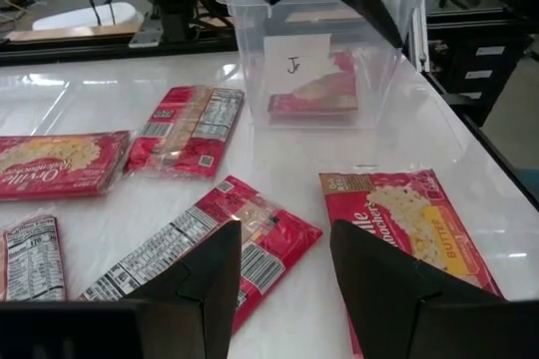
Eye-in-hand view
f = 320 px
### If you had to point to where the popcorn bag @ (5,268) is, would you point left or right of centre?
left

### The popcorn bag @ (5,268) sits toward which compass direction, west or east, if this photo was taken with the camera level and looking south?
east

